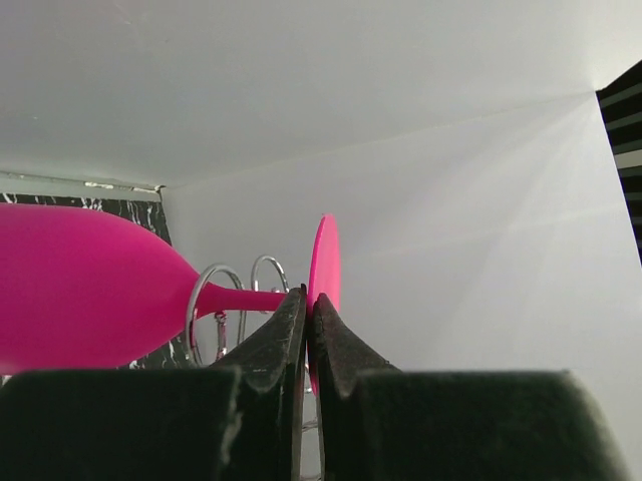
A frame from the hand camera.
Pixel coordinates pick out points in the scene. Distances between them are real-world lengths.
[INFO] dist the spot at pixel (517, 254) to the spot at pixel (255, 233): 57 cm
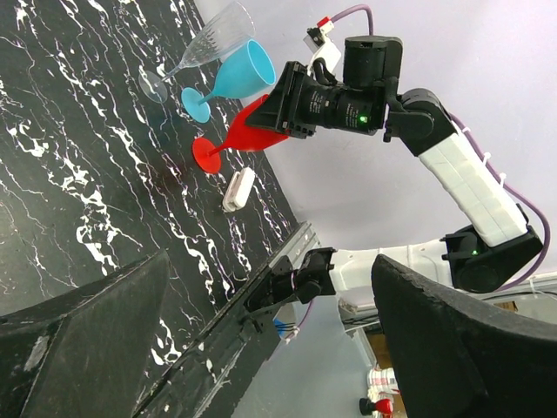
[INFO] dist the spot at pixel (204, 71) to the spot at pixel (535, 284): 86 cm
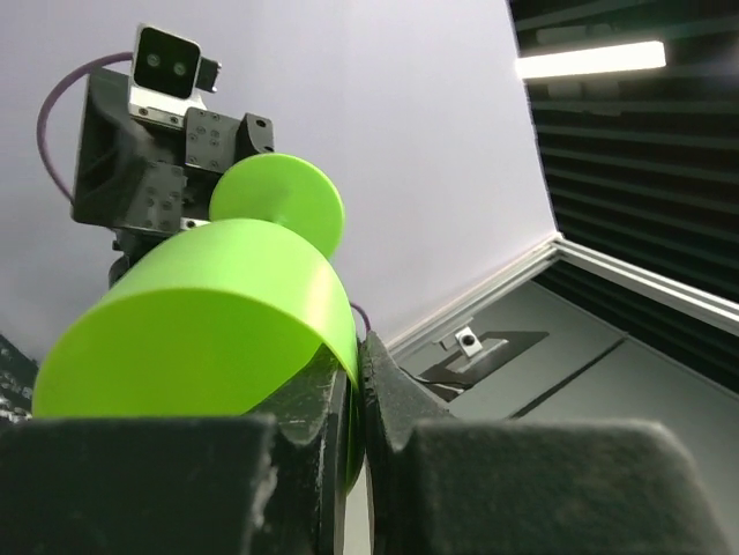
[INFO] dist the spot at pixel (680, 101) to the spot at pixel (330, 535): 257 cm
